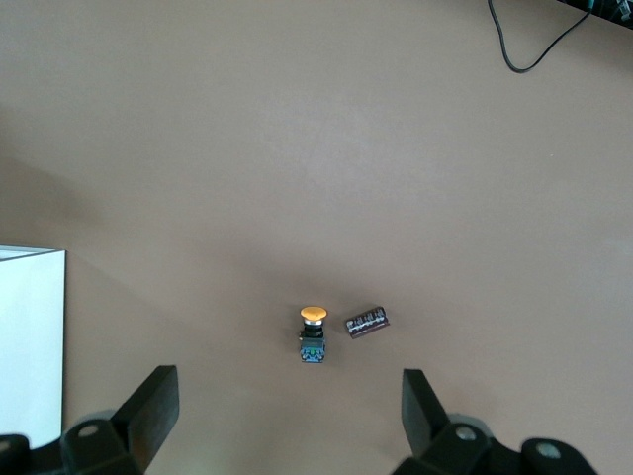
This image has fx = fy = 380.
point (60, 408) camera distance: 24 in
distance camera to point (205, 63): 22 in
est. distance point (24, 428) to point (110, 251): 11 in
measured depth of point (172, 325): 24 in
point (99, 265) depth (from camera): 24 in
